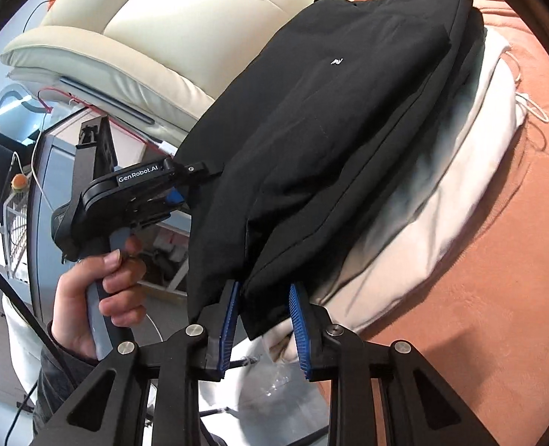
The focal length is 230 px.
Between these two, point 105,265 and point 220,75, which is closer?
point 105,265

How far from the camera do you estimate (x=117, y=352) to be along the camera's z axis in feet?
0.17

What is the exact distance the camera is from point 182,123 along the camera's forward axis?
58.3cm

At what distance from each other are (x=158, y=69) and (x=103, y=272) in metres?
0.59

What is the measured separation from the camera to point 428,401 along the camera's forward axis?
42 millimetres

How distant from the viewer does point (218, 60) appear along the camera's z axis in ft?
1.68

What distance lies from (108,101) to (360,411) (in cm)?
77.4

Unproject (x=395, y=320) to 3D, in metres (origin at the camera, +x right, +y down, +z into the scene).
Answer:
(0.062, 0.048, 0.101)

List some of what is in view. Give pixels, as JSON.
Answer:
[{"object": "black garment", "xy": [323, 145]}]

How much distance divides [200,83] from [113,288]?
0.59m

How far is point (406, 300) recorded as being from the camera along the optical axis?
0.334 ft

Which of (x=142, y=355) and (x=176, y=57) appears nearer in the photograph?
(x=142, y=355)

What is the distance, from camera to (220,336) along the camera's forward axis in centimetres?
7.1

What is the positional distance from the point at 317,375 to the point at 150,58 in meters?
0.71

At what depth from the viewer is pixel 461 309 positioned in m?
0.08

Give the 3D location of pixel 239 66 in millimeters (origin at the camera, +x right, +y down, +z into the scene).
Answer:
(-91, -433, 541)

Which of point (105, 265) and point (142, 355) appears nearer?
point (142, 355)

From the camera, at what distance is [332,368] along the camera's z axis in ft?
0.20
